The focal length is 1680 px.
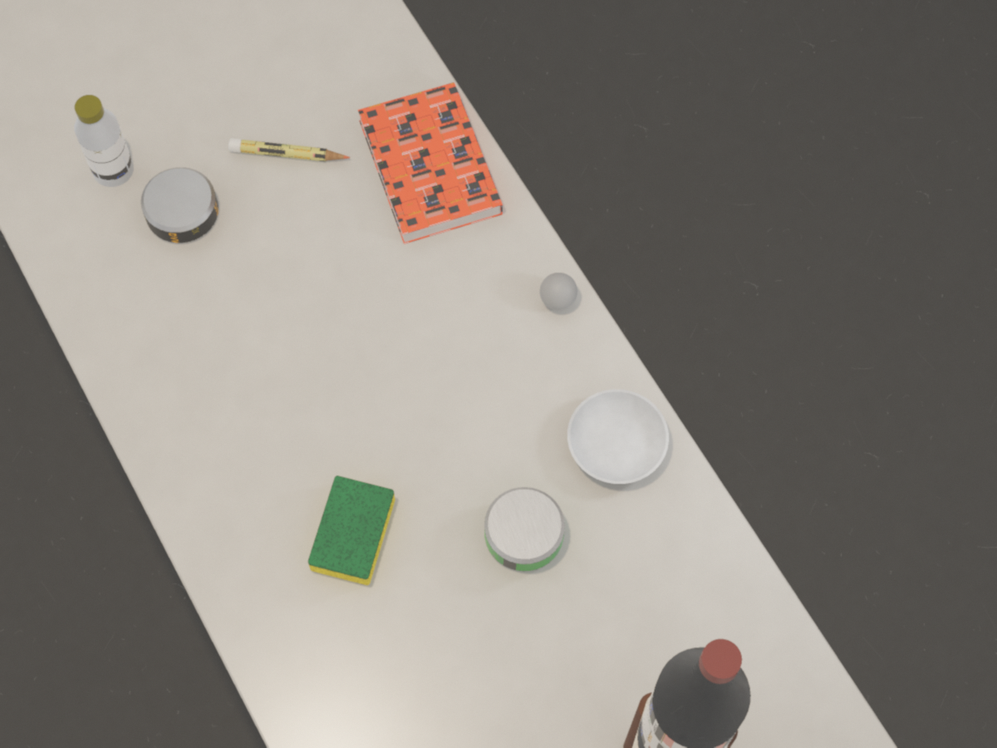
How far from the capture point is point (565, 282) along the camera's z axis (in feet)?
6.14

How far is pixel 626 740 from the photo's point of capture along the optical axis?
5.482ft

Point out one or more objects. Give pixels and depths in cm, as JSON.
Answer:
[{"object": "bottle", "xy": [102, 142], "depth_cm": 187.9}, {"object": "marker", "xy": [283, 150], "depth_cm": 197.0}]

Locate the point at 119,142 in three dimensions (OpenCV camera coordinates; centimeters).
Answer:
(-43.0, -26.2, 190.4)

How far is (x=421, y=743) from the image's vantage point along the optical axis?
1709mm

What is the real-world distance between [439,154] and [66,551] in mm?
924

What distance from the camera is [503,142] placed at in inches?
108.51

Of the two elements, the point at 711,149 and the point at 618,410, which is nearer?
the point at 618,410

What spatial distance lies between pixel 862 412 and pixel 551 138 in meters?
0.68

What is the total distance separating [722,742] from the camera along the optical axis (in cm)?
136.1

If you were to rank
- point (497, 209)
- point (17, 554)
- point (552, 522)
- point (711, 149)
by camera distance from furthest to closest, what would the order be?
point (711, 149), point (17, 554), point (497, 209), point (552, 522)

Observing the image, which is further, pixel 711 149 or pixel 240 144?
pixel 711 149

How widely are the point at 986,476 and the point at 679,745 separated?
1.30 m

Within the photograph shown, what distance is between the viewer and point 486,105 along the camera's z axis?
2785 millimetres

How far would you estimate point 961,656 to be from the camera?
2.42 metres

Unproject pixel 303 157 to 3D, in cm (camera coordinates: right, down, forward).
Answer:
(-22.8, -25.4, 197.2)

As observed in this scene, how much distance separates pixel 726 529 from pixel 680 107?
3.796 feet

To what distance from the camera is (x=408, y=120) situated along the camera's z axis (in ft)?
6.48
